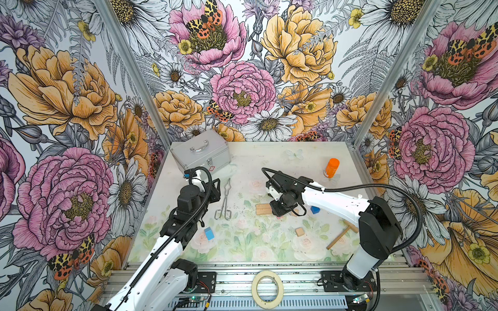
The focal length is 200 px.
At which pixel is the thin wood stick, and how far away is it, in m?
(337, 238), 0.859 m
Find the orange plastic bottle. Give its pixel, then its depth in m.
(333, 163), 1.015 m
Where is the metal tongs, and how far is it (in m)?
(227, 212), 0.932 m
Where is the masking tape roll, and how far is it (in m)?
(270, 273), 0.748 m
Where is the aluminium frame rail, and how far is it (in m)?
(214, 279), 0.752 m
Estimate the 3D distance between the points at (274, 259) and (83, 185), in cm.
73.5
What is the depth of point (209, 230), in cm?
86.4
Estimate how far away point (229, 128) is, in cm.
118.6
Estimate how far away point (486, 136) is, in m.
0.58
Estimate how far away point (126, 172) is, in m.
0.86
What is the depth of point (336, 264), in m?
0.82
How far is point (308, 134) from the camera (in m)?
1.24
